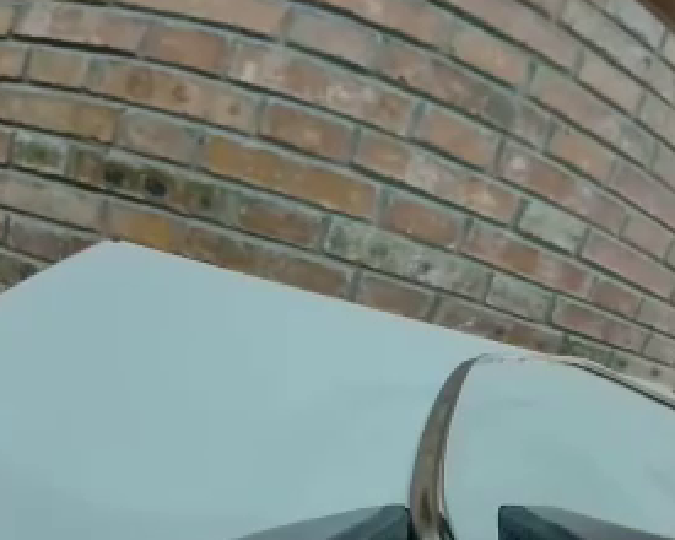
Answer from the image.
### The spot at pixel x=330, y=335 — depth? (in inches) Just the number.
12.8

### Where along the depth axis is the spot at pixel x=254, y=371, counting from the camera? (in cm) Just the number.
24.7

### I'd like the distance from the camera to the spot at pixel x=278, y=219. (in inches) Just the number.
19.5

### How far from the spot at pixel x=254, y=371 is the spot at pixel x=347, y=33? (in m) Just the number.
0.401

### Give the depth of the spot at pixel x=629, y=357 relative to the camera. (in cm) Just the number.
53.0

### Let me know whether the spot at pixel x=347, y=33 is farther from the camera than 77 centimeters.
No.

